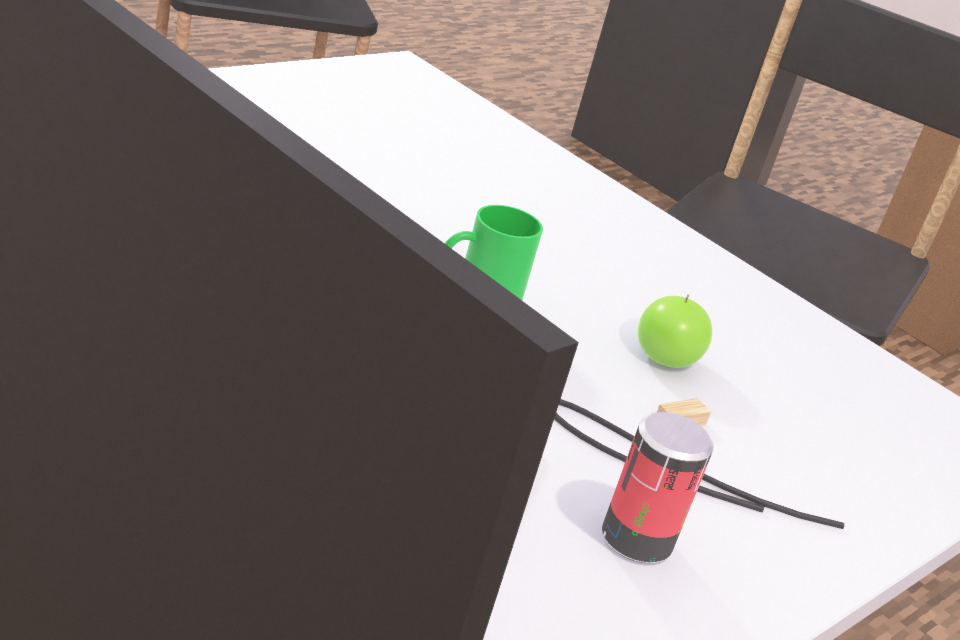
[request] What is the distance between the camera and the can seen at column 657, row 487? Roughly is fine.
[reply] Measured from the camera, the can seen at column 657, row 487 is 1.1 metres away.
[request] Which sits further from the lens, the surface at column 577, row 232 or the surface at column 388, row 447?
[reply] Of the two, the surface at column 388, row 447 and the surface at column 577, row 232, the farther is the surface at column 577, row 232.
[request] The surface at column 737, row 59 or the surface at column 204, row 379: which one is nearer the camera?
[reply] Weighing the surface at column 737, row 59 against the surface at column 204, row 379 for camera distance, the nearer is the surface at column 204, row 379.
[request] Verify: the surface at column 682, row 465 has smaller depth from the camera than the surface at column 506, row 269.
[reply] Yes.
